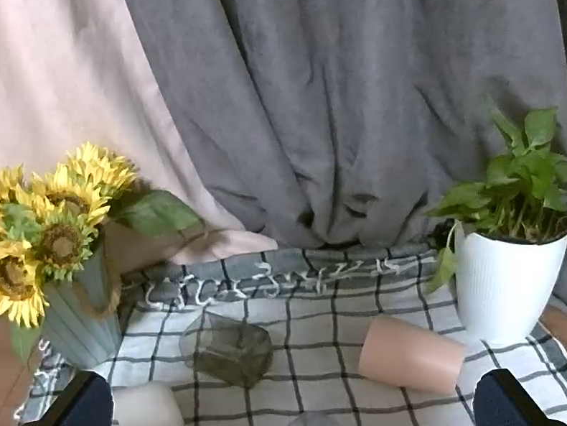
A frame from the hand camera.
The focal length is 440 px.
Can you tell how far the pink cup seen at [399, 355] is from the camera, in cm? Looks like 44.0 centimeters.
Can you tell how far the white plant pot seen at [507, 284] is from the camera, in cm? Looks like 43.9 centimeters.
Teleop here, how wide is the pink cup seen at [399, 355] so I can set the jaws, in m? Best guess: 0.065 meters.
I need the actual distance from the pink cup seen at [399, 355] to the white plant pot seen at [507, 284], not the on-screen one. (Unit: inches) Roughly 5.6 inches in a straight line.
